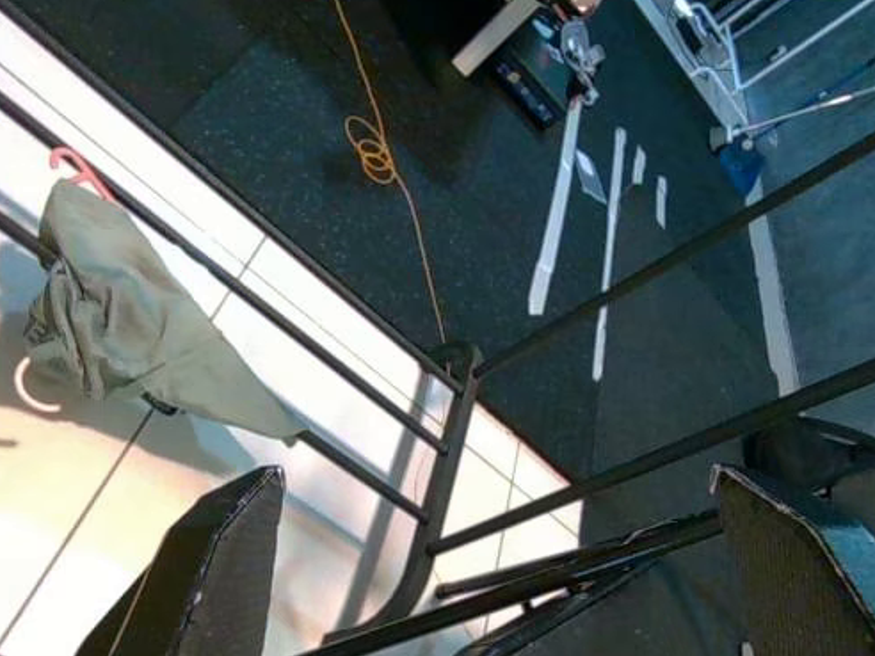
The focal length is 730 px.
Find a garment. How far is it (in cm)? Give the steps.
Location: (112, 320)
Endpoints: (82, 390), (191, 298)
Apparent size = sqrt((191 - 82)^2 + (390 - 298)^2) = 143 px
Actual size ≈ 14.0 cm
Distance from the camera = focal length * actual size / apparent size = 730 * 14.0 / 143 = 71.5 cm
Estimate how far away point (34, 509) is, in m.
0.715
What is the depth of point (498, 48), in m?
1.708
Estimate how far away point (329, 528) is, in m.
0.965
